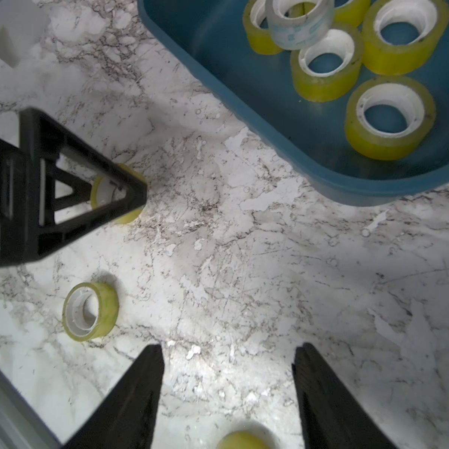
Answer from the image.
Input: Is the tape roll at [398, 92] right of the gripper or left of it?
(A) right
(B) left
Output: A
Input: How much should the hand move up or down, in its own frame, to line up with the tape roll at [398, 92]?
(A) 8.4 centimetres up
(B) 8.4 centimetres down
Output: A
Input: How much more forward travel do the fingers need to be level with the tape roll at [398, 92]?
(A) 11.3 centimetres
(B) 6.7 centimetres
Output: A
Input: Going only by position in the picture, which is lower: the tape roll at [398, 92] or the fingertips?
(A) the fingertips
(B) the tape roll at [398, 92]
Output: A
